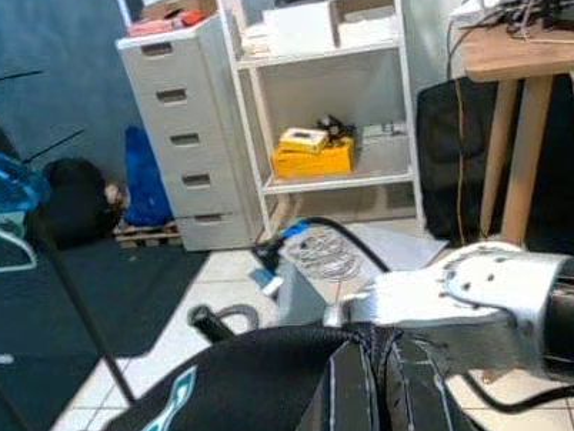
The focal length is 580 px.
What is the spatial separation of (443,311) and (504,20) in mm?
1087

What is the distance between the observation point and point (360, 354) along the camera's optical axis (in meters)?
0.10

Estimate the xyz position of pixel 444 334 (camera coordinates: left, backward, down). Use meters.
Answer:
(-0.076, -0.272, 0.057)

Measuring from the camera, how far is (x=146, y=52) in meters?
1.68

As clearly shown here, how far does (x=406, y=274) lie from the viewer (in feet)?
1.02

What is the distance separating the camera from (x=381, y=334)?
109 millimetres

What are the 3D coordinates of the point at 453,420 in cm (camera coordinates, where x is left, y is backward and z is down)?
(-2.3, -7.8, 2.9)

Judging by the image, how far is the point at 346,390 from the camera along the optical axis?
0.09 meters

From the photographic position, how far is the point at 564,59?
2.984 ft

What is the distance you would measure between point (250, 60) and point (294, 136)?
299 mm

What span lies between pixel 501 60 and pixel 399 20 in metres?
0.66

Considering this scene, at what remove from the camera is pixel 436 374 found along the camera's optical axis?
0.292 ft

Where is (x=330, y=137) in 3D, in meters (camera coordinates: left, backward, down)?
(-0.143, -1.877, -0.249)

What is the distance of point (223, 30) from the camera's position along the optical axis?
177.9 cm

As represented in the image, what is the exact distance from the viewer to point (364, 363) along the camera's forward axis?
0.10m

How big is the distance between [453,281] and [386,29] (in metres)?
1.49
